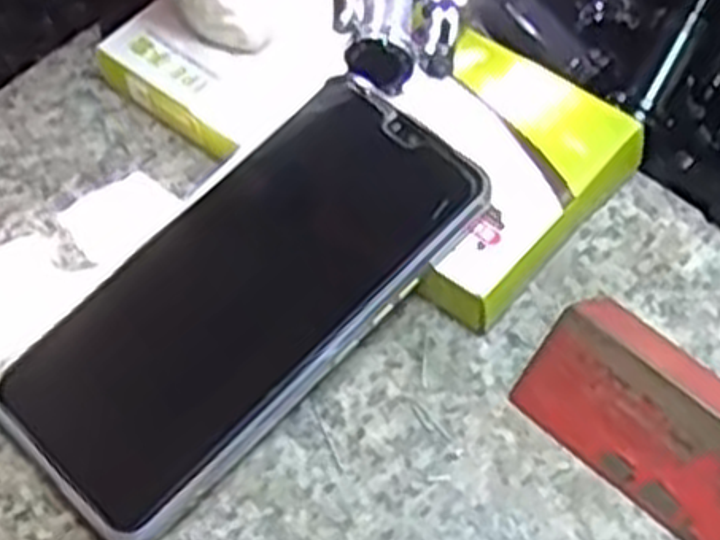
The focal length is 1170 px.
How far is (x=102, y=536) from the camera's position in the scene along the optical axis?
1.113ft

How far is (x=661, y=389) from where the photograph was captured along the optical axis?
13.13 inches

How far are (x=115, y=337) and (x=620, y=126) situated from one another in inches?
7.15

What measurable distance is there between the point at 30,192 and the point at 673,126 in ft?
0.749

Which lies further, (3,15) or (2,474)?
(3,15)

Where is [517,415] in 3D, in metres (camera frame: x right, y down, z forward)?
(0.048, 0.045, 0.357)

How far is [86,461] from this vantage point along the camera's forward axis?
341mm

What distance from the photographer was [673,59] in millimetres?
405

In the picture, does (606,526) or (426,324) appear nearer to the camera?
(606,526)

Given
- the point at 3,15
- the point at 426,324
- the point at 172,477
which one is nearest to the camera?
the point at 172,477

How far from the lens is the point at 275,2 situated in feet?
1.353

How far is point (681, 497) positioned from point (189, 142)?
8.32 inches

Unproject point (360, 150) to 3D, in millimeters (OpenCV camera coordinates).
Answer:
(0, -39, 377)

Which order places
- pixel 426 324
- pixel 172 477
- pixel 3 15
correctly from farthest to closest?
pixel 3 15
pixel 426 324
pixel 172 477

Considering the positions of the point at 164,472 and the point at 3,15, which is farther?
the point at 3,15

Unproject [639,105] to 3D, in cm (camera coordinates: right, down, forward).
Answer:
(9.7, -5.7, 40.3)

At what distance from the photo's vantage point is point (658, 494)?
0.335 metres

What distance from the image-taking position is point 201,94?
1.365ft

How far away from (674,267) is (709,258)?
0.012m

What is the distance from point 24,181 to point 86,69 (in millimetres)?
54

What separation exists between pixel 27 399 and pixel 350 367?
100 mm

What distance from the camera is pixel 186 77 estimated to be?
0.419m

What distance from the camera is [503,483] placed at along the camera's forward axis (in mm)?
345
